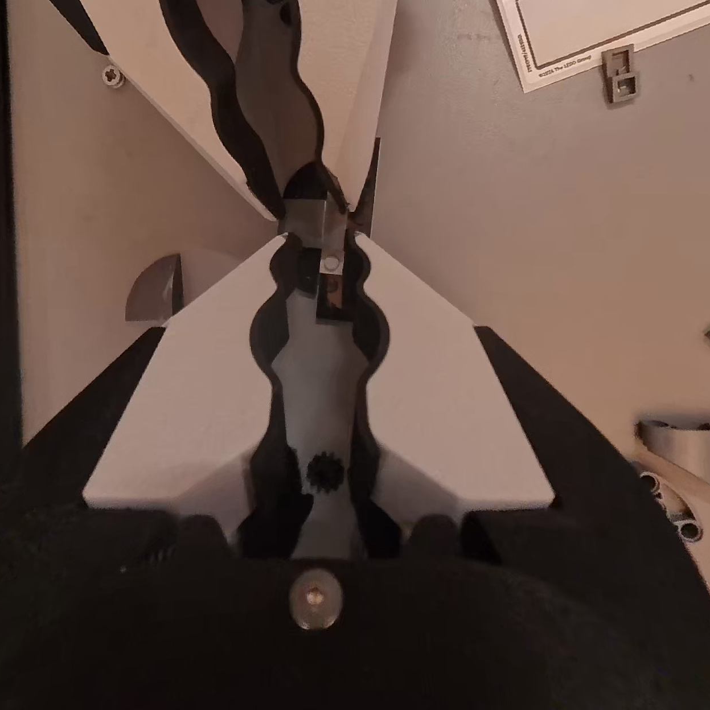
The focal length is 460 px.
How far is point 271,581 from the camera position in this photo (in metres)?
0.055

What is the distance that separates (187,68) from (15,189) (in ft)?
0.399

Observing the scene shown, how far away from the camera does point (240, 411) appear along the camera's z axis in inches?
3.03

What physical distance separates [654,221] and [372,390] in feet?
0.402

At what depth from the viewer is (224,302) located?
0.321ft

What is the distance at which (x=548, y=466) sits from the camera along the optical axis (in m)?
0.074

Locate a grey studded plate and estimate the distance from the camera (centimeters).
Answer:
(330, 262), 15.2 centimeters

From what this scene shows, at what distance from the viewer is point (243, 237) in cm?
16.2

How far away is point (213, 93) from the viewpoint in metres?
0.101

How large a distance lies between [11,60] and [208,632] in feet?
0.718

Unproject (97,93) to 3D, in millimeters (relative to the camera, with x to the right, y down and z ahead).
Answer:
(-101, -102, 157)

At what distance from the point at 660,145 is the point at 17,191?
0.234 meters

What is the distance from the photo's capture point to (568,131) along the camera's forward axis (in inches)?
5.70

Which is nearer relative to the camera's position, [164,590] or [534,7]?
[164,590]

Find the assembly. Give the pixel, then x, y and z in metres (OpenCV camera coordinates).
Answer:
(310, 217), at (-0.016, -0.047, 0.148)

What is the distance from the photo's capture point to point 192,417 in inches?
2.96

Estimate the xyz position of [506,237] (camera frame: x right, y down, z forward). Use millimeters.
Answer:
(50, -41, 153)
